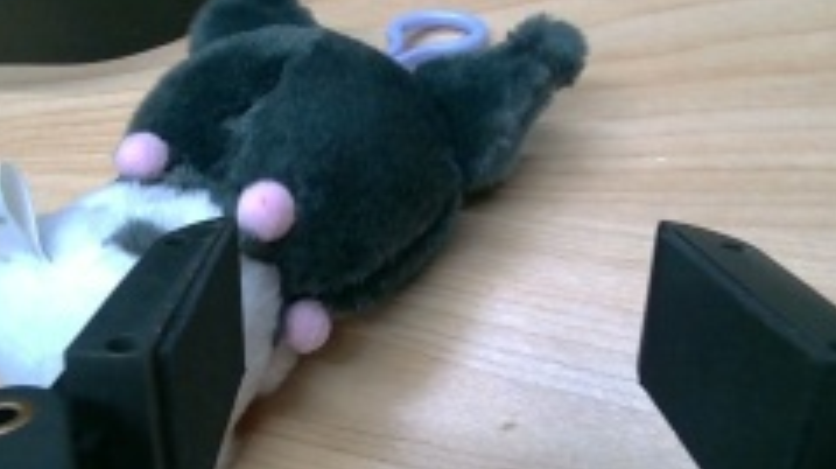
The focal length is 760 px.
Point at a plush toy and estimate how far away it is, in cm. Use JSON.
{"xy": [316, 141], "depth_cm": 12.8}
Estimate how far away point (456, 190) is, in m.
0.160
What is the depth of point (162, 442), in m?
0.071
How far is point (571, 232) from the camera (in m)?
0.165
